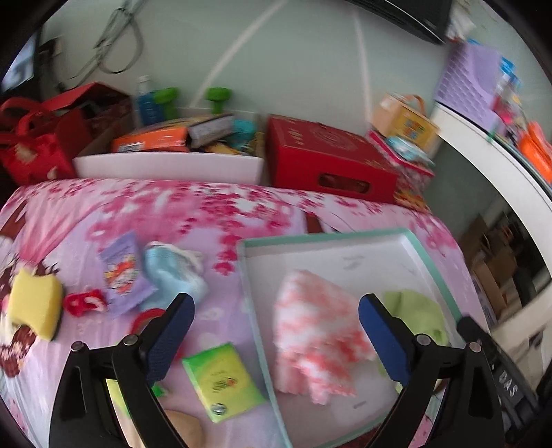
how far apart the surface at <159, 304> and the surface at <250, 358>
Give it in inches.
Answer: 4.1
For this image, determine the depth of the surface at <230, 337>. Give it in inches.
Answer: 7.5
Is the surface at <367, 267> nearer to the camera than the surface at <147, 119>, or the other way round?
Answer: surface at <367, 267>
i need the depth for the surface at <175, 385>
Give it in inches.
Answer: 5.6
Let me know the depth of the surface at <159, 304>. Give it in inches.
Answer: 7.1
Between the surface at <147, 119> and the surface at <230, 337>, how far is it? Give it in inches.
Answer: 24.0
Let me know the depth of the surface at <250, 358>. Give it in inches.
Answer: 7.0
Guess how far the surface at <264, 265> is from the lens. Give it in inches.
Answer: 10.0
